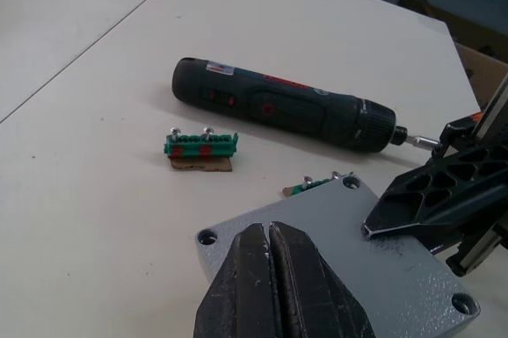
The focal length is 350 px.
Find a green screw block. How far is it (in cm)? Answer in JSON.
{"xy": [190, 146], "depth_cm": 22.1}
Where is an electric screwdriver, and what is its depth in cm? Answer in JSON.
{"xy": [353, 123], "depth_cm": 25.4}
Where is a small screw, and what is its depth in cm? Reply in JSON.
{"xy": [209, 132], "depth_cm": 22.2}
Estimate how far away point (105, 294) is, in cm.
16.3
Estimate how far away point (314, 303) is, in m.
0.06
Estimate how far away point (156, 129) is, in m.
0.24
